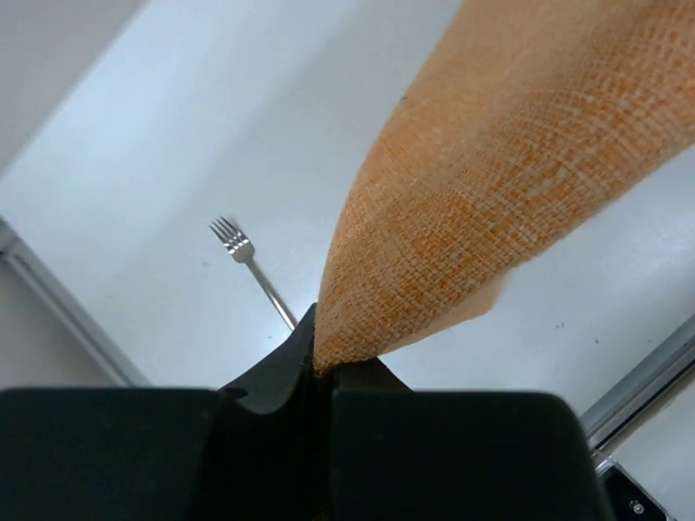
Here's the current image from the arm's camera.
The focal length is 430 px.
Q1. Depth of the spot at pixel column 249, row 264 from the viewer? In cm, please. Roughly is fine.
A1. 50 cm

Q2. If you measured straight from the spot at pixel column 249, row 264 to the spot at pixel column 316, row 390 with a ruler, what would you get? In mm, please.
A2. 438 mm

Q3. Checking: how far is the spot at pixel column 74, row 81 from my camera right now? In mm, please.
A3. 529 mm

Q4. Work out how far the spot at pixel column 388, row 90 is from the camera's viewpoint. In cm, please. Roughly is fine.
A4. 48 cm

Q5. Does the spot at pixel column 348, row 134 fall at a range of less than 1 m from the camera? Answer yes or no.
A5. Yes

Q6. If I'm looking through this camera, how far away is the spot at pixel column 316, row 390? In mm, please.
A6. 80 mm

